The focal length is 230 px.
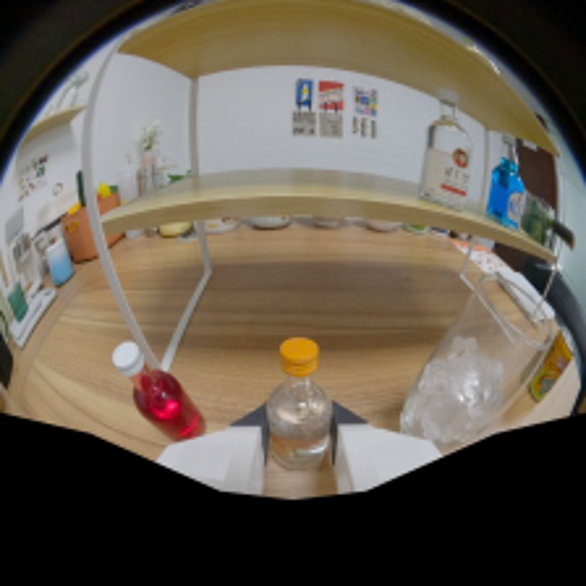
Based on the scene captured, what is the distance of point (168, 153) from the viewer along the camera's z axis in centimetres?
125.2

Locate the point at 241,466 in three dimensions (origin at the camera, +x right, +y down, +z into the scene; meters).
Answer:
(-0.018, 0.061, 0.062)

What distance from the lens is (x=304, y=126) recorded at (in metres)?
1.449

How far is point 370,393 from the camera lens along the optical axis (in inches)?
7.27

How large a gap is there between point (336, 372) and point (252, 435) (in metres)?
0.134

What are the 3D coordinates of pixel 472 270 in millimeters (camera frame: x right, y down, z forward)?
(407, -54, 399)

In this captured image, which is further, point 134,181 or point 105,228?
point 134,181

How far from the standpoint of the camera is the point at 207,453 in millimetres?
66

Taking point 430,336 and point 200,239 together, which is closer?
point 430,336

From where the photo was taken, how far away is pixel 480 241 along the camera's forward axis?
0.582 meters

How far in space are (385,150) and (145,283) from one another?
6.605ft

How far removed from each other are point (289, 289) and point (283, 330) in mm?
83

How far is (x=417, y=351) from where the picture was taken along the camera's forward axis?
223mm

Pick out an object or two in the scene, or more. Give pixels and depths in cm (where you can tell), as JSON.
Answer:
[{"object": "wooden shelf", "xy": [315, 200], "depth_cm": 10.5}, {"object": "white post", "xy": [197, 223]}, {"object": "blue bottle", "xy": [506, 187]}, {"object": "wooden counter", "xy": [302, 328], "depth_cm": 25.7}, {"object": "clear bottle", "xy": [299, 412]}, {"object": "orange pot", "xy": [82, 231]}]

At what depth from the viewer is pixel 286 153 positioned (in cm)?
157.7

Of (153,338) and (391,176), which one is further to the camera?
(391,176)

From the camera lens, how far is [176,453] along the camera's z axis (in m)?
0.060

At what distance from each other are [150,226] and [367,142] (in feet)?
6.547
